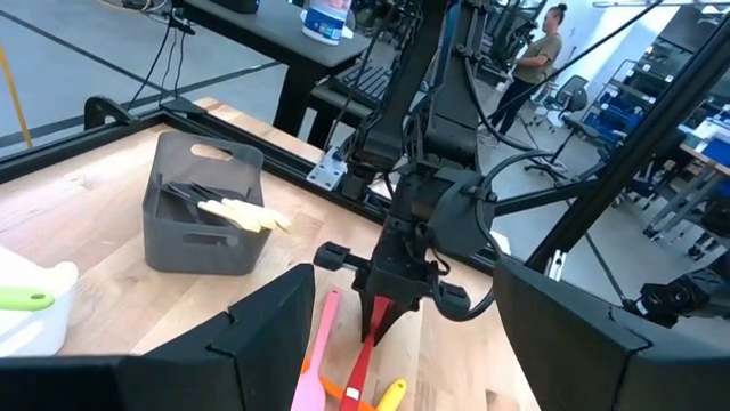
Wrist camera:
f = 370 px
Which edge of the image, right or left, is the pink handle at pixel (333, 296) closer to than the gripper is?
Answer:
left
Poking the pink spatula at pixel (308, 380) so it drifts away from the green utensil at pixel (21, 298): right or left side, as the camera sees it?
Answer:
left
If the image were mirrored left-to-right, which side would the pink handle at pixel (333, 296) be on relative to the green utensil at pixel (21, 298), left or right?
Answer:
left
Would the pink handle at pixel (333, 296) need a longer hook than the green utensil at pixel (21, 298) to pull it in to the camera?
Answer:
yes
